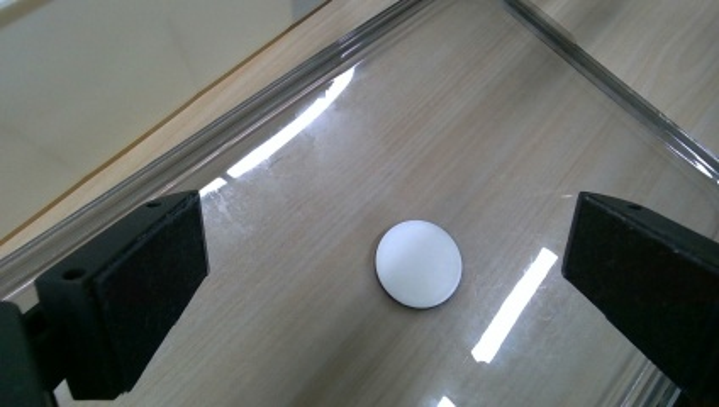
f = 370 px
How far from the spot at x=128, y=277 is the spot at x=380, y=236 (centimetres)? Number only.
10.6
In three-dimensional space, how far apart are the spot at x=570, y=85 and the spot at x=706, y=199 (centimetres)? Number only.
8.5
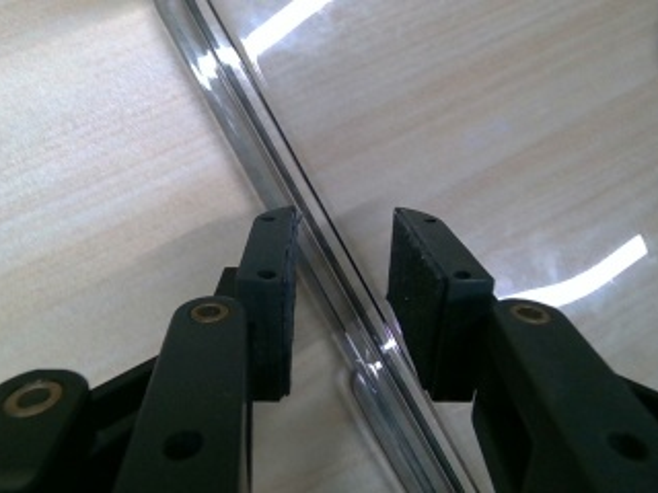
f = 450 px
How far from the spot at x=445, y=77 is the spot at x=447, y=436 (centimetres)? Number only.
9.9
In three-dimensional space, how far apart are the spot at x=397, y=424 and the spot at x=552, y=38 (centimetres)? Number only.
12.2
